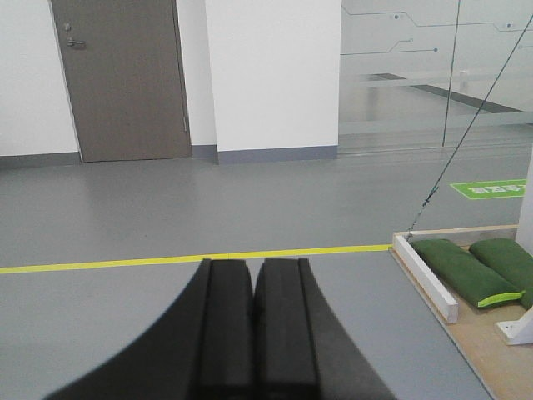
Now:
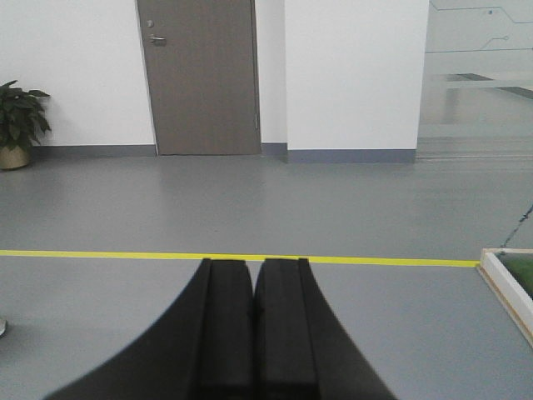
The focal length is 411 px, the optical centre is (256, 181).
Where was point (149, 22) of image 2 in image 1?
[66, 26]
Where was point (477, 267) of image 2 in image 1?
[390, 249]
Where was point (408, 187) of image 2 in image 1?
[331, 181]
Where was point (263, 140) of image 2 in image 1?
[193, 143]
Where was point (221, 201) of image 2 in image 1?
[150, 205]
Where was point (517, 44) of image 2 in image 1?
[421, 46]
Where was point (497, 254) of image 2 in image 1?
[406, 236]
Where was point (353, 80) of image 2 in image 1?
[276, 82]
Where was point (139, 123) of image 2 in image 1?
[61, 130]
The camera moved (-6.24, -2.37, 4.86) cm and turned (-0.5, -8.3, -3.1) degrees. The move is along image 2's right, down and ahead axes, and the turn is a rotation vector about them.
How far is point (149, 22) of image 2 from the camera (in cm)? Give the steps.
Same point in image 1: (66, 26)
Lens distortion: small
Corrected for the turn = (66, 26) rotated by (0.5, 8.3, 3.1) degrees = (142, 22)
Shift in x = 142 − 149 = -7 px, too small to triangulate
Depth ≈ 326.8 cm
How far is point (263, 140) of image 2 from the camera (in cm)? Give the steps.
Same point in image 1: (193, 143)
Lens distortion: small
Corrected for the turn = (193, 143) rotated by (0.5, 8.3, 3.1) degrees = (255, 138)
Shift in x = 255 − 263 = -8 px, too small to triangulate
Depth ≈ 349.1 cm
